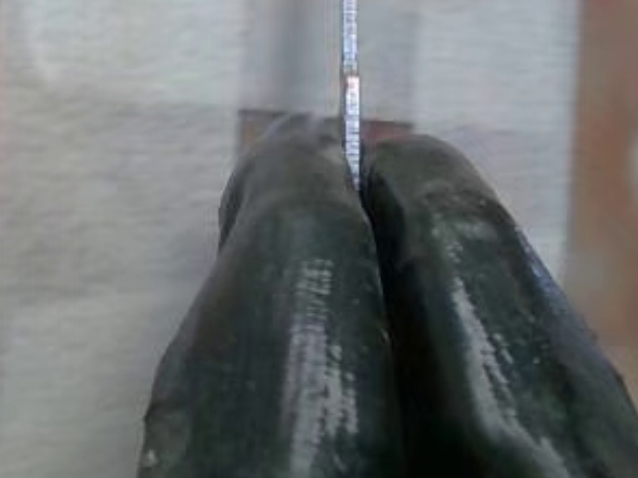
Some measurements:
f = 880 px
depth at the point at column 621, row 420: 63 millimeters
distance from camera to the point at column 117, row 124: 114 millimeters
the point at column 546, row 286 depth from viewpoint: 69 millimeters
